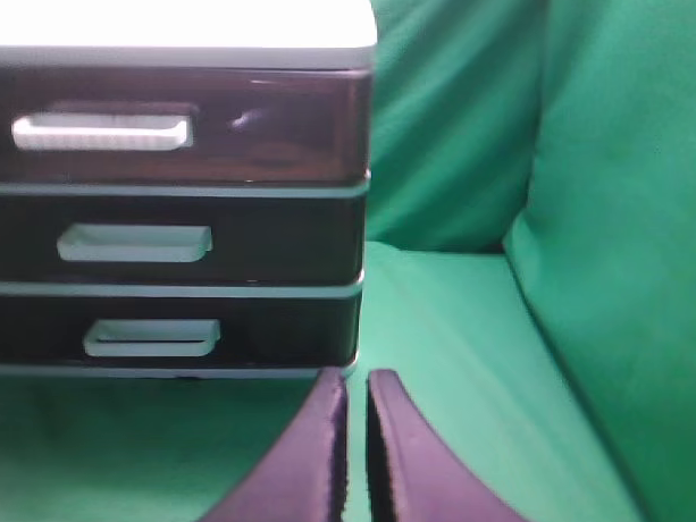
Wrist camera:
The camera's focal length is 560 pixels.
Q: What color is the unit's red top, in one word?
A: White
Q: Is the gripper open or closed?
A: Nearly closed, with a narrow gap
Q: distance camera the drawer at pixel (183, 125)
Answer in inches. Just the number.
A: 14.0
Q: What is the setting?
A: A smooth green surface with green fabric-like walls behind and to the right.
